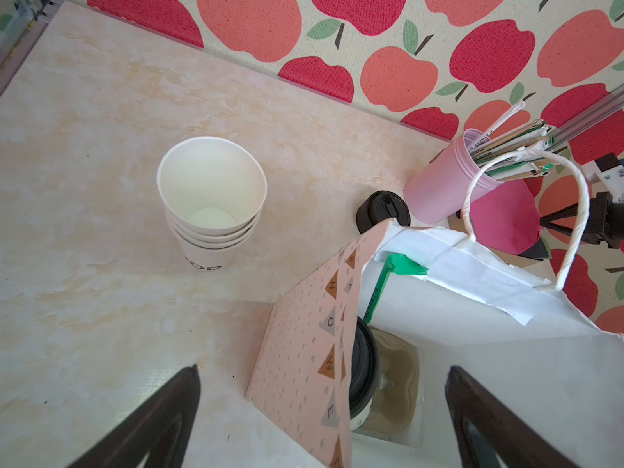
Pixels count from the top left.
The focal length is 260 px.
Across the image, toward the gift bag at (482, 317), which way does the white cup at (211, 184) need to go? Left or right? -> right
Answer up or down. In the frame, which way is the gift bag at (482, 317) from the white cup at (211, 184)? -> down
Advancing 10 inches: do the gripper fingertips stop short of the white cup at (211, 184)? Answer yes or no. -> No.
